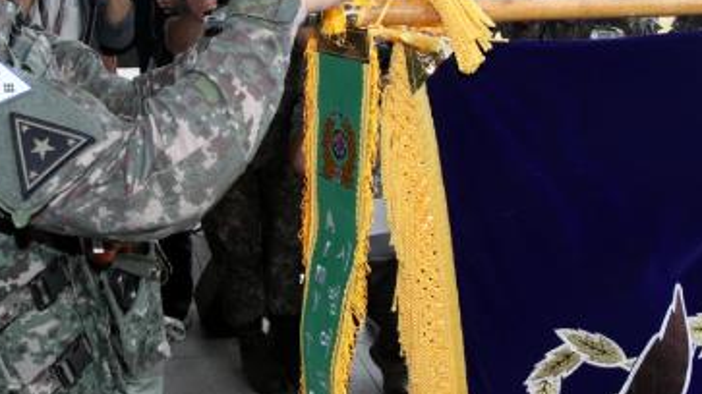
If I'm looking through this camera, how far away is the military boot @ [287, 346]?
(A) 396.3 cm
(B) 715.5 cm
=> A
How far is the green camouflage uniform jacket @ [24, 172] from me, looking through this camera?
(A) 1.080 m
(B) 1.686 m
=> B
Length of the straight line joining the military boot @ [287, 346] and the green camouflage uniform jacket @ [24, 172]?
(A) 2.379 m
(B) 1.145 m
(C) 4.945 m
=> A
